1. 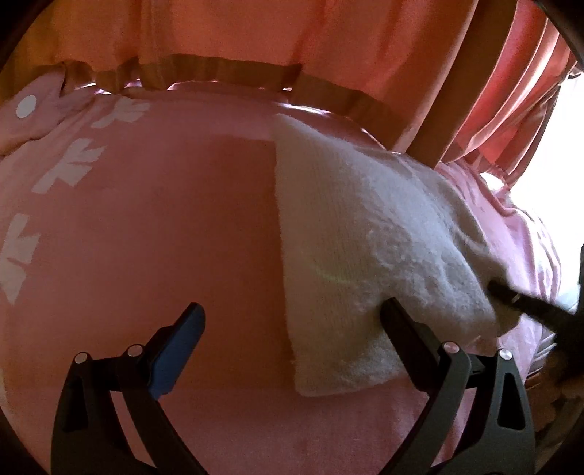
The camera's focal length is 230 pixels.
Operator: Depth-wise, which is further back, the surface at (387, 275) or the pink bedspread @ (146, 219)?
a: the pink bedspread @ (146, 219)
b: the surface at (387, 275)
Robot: a
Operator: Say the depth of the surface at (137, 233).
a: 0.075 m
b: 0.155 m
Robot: b
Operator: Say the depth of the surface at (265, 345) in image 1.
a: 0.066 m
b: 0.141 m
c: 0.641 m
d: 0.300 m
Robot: b
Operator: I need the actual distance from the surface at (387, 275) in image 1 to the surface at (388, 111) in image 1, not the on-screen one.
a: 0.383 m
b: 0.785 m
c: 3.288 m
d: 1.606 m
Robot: a
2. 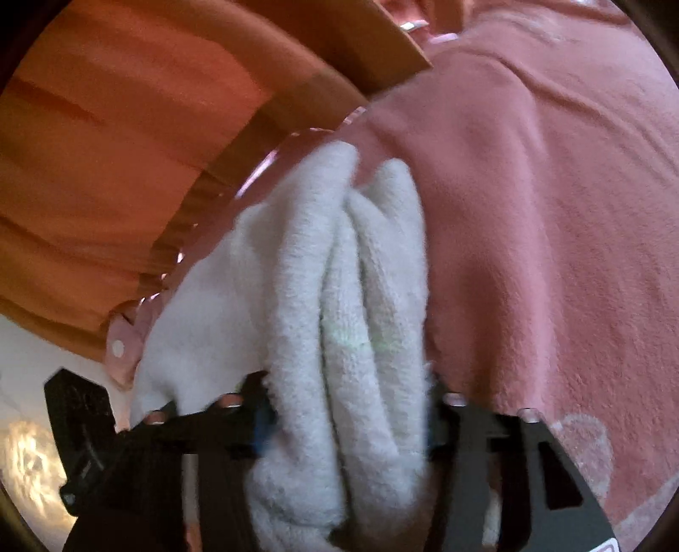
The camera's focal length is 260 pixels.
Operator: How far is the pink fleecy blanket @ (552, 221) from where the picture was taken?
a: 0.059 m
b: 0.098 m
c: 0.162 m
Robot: b
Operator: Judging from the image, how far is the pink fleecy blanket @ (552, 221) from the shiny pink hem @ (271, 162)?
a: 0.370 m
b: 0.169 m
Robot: a
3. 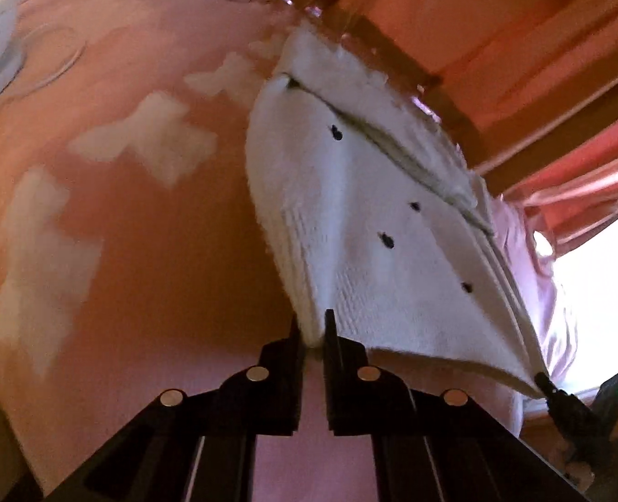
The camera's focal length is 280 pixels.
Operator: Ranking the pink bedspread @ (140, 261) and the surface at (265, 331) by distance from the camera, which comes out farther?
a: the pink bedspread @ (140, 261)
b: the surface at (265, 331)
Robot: b
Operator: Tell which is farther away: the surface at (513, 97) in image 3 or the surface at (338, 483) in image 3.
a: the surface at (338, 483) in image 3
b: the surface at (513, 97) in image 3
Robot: b
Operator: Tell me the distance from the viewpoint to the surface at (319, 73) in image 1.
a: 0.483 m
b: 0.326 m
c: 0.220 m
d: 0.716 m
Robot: b
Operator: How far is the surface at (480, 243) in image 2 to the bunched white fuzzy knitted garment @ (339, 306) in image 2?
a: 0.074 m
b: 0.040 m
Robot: a
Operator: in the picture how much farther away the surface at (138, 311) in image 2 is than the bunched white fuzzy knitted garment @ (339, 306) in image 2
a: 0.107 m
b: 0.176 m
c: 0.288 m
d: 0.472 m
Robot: d
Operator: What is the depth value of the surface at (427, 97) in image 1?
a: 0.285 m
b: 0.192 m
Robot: a
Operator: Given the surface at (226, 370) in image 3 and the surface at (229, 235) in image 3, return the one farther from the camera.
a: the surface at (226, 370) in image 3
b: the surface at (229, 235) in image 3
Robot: b
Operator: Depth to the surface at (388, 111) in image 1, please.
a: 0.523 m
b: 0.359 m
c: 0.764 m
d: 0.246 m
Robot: b
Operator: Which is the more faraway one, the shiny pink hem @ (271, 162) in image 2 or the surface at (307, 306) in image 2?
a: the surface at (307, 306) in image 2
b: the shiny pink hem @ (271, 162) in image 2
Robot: b
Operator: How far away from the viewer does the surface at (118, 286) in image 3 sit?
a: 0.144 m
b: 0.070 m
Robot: a
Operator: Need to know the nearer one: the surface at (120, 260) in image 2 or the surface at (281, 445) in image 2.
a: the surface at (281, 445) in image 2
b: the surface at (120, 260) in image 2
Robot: a
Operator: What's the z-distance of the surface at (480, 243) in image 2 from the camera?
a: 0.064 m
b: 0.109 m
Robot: b
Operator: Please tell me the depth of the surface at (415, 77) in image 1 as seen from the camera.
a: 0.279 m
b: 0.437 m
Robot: a
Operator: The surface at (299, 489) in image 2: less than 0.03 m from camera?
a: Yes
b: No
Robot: b
